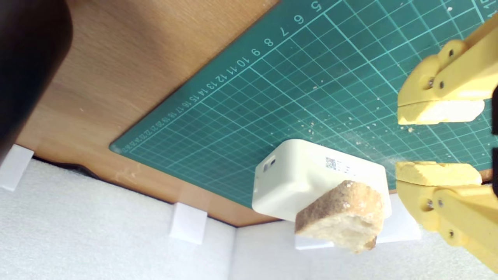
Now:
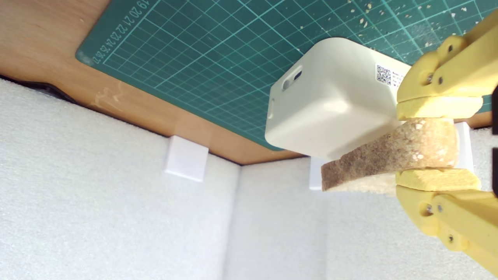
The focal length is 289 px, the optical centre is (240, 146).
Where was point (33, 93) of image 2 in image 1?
[66, 172]
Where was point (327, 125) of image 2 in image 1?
[294, 198]
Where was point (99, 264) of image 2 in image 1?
out of view
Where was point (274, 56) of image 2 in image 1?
[256, 148]
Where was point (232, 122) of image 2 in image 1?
[227, 192]
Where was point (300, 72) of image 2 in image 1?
[274, 160]
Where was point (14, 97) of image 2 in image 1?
[51, 176]
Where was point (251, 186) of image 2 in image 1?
[245, 246]
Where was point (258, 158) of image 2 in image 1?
[251, 221]
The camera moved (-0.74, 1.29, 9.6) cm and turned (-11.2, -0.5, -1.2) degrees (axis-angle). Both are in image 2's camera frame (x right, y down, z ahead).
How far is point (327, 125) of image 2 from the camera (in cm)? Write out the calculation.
Match in image 1: (294, 198)
Lens distortion: small
Without the rotation = (294, 198) rotated by (11.2, 0.5, 1.2) degrees = (295, 142)
Disparity in x = 295 - 327 = -32 px
Pixels from centre = 295 - 240 = 55 px
Depth = (focal length * move right - pixels from centre * move ahead) / disparity = (289 * (-0.74) - 55 * 9.6) / (-32) = (-213.86 - 528) / (-32) = -741.86 / (-32) = 23.2 cm
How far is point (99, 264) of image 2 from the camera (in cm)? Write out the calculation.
Match in image 1: out of view, so can't triangulate
Depth by eye ~ 39.6 cm
